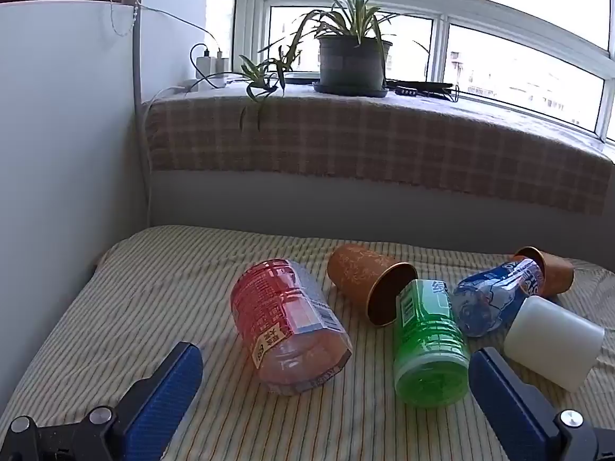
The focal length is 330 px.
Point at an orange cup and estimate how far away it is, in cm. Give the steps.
Pixel: (368, 284)
Endpoints: (353, 304), (381, 253)
Span in pixels = sqrt((381 - 353)^2 + (304 - 253)^2) = 58 px
Real span ≈ 5.8 cm
Distance = focal length * real span / span in pixels = 330 * 5.8 / 58 = 33.0 cm
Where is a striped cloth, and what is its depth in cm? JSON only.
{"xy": [277, 451], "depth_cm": 21.5}
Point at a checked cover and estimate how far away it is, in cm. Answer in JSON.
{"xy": [374, 147], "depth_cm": 50.8}
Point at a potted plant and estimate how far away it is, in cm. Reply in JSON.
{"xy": [352, 58], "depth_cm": 51.4}
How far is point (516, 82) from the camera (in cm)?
106.6
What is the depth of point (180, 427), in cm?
21.8
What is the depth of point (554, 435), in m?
0.056
